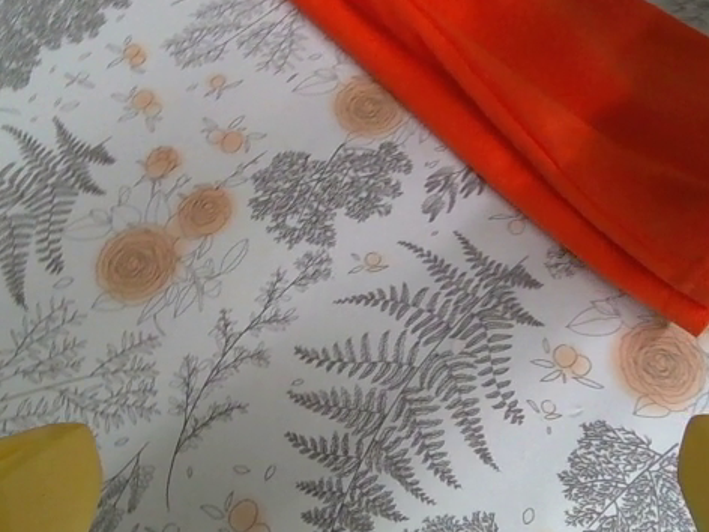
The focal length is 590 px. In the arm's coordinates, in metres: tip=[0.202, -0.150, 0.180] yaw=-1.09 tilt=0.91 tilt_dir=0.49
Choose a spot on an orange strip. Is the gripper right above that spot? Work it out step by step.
Orange strip: at (521, 66)
Spot straight below the gripper: (394, 493)
Error right in the image ≈ 0.074 m
Error up in the image ≈ 0.213 m
Image right, in the arm's axes = (cos(yaw), sin(yaw)) = (cos(-1.09), sin(-1.09)) = (0.462, -0.887)
Image up, in the arm's axes = (-sin(yaw), cos(yaw)) = (0.887, 0.462)
Move = error right × image right + error up × image up = 0.074 × (0.462, -0.887) + 0.213 × (0.887, 0.462) = (0.223, 0.033) m
New position = tip + move = (0.202, -0.150) + (0.223, 0.033) = (0.425, -0.117) m
Distance to move = √(0.223² + 0.033²) = 0.225 m
Lined up (within 0.02 m)? 0.225 ≥ 0.02, so no
